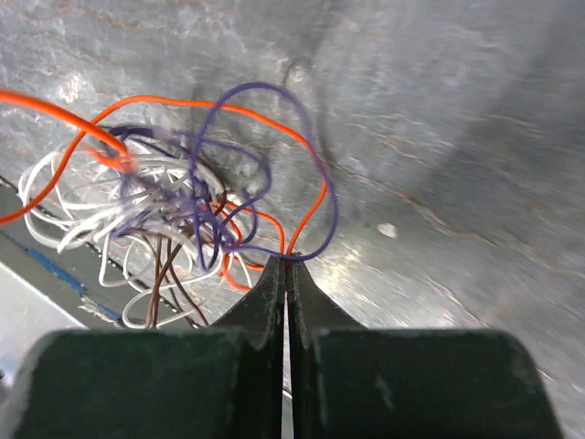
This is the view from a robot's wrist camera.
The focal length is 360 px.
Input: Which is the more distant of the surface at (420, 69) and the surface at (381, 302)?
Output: the surface at (381, 302)
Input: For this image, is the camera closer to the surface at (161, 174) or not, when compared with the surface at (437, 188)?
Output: no
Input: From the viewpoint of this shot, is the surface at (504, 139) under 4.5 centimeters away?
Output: no
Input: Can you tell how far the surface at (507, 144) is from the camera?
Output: 10.8 centimeters
